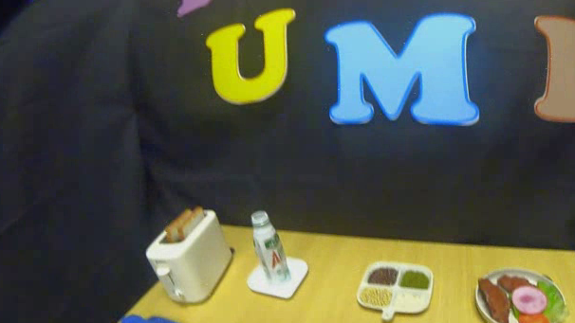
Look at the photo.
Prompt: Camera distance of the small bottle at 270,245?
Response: Close to 66.0 cm.

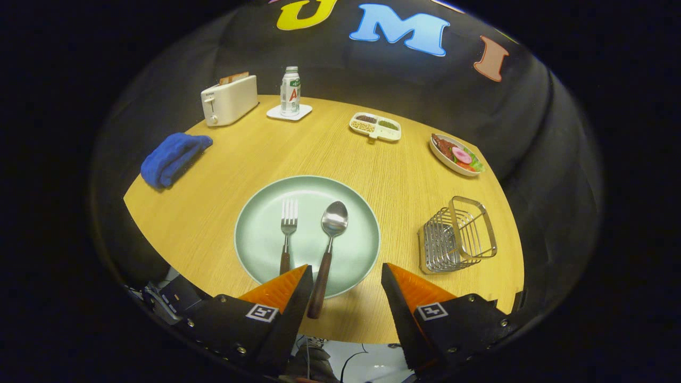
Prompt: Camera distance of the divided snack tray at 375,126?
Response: Close to 46.9 cm.

